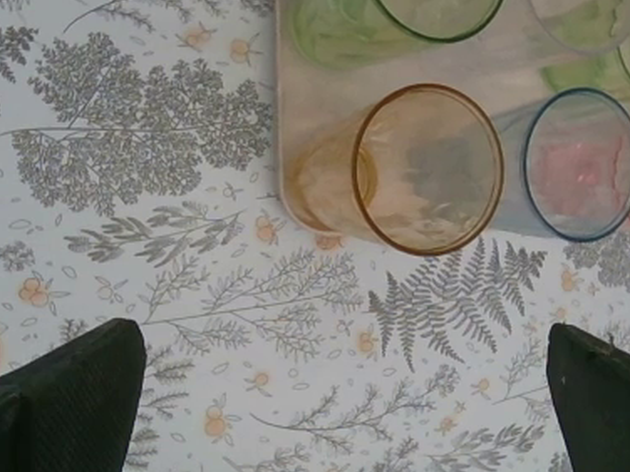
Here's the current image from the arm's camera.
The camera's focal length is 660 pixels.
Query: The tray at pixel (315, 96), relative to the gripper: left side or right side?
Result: From what I can see, left.
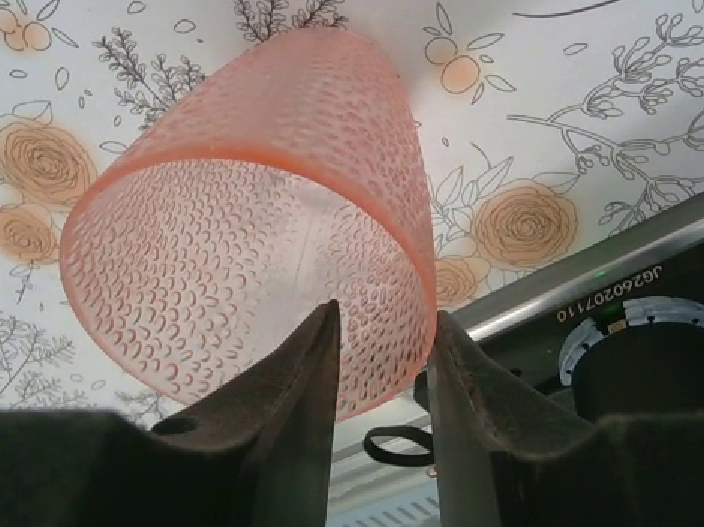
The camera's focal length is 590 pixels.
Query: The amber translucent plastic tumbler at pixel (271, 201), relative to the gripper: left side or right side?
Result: From what I can see, left.
